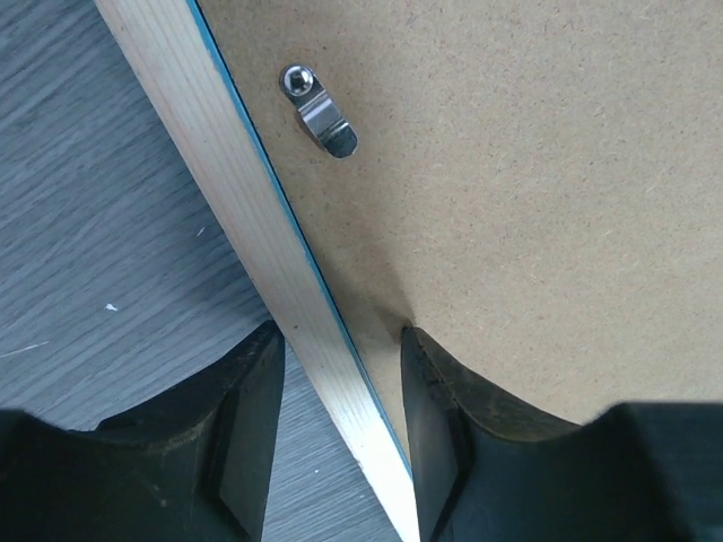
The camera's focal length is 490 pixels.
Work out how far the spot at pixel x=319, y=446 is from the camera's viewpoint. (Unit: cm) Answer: Roughly 18.9 centimetres.
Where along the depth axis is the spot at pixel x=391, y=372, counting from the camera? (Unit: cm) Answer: That's 16.5 centimetres.
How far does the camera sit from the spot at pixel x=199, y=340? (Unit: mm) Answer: 150 millimetres or so.
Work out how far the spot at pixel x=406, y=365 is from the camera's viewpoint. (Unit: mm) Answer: It's about 127 millimetres away.
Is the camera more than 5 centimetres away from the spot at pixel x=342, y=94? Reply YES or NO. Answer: YES.
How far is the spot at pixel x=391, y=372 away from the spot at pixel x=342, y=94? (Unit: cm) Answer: My estimate is 9.2 centimetres.
